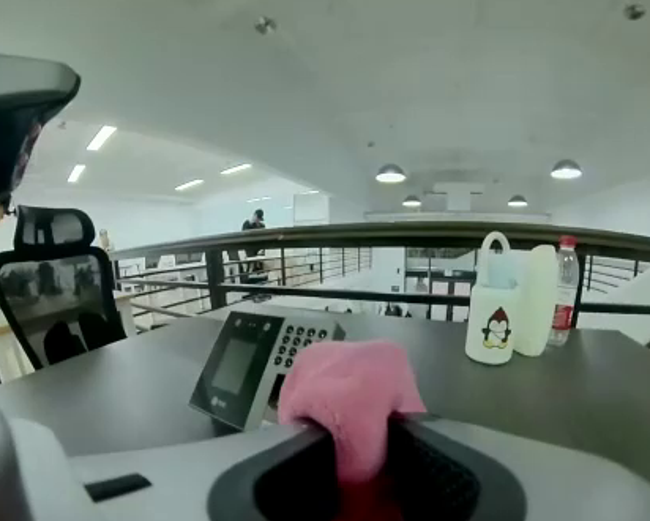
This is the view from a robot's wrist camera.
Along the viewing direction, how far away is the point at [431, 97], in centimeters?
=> That's 334.4 centimeters.
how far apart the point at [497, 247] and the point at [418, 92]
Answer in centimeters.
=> About 393.9 centimeters, straight-line.
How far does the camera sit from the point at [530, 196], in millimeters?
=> 5149 millimeters from the camera.
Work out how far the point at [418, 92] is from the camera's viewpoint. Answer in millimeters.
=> I'd estimate 3310 millimeters.
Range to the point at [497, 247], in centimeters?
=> That's 59.5 centimeters.
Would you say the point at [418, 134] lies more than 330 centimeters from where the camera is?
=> Yes.
